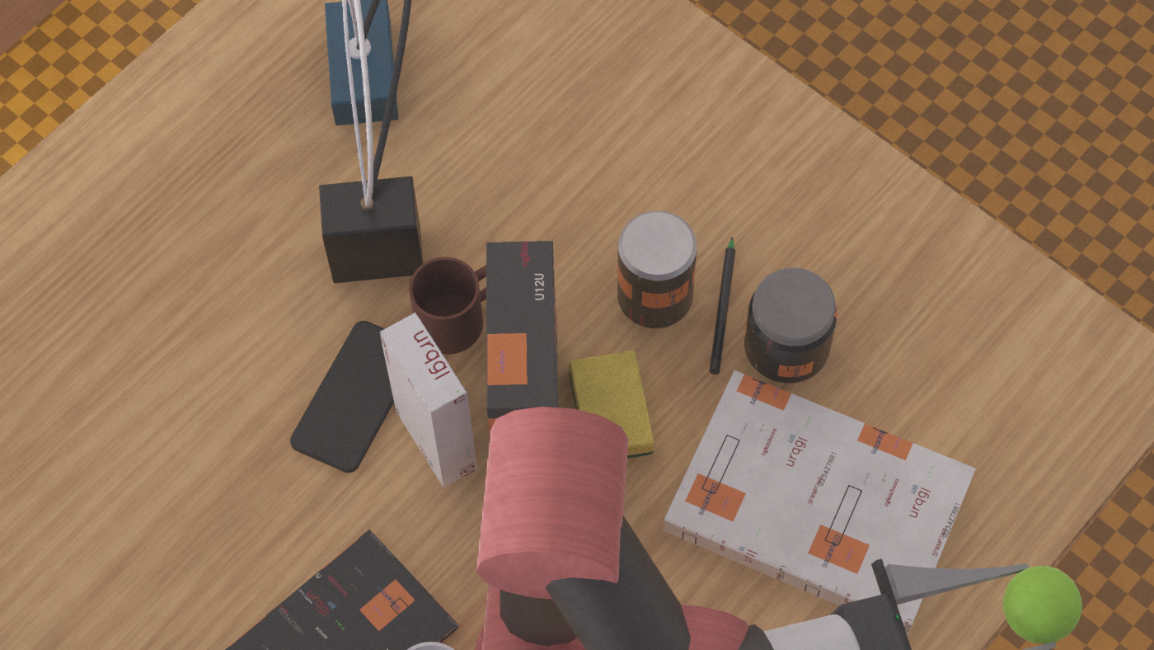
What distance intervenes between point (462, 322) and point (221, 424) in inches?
9.88

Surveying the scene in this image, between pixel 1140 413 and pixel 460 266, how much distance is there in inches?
26.04

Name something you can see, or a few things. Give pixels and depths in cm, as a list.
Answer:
- sponge [614, 396]: 205.5 cm

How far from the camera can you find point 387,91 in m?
2.185

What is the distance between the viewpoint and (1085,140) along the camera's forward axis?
324.6cm

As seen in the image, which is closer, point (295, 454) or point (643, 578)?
point (643, 578)

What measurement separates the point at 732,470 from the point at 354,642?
38.1cm

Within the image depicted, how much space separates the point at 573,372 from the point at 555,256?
142 millimetres

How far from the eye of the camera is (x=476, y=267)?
2.146 m

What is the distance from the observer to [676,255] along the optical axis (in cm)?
202.5

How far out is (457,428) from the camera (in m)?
1.945

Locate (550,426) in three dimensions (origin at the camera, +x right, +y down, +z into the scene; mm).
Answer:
(-19, 73, 1566)

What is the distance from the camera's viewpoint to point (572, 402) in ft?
6.826

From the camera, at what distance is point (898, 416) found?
2071 mm

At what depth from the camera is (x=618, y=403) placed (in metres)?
2.051

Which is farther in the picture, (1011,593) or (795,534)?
(795,534)

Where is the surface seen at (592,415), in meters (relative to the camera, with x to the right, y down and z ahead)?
(0.011, 0.065, 1.576)

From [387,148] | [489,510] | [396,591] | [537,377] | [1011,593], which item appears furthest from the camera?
[387,148]
